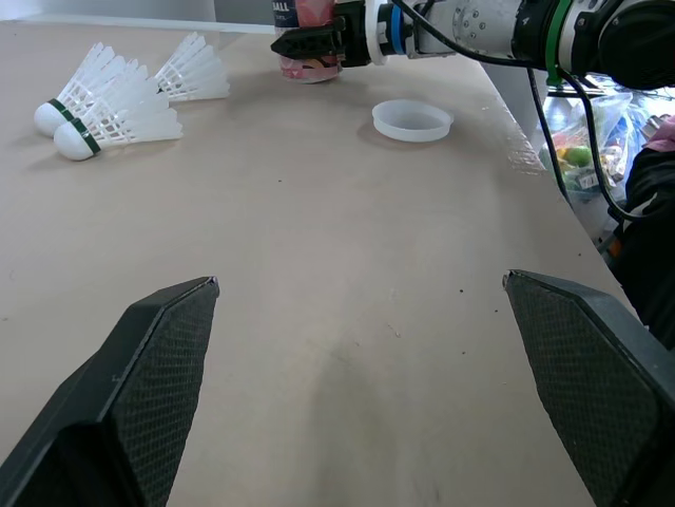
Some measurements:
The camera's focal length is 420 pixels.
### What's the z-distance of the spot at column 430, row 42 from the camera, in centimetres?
Approx. 38.3 centimetres

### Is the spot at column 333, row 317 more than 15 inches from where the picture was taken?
No

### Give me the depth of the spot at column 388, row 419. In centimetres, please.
Approx. 14.0 centimetres

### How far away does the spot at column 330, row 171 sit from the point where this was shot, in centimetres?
Approx. 28.7 centimetres

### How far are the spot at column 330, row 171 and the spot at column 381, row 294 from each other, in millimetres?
Approx. 125 millimetres

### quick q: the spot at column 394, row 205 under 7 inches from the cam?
No

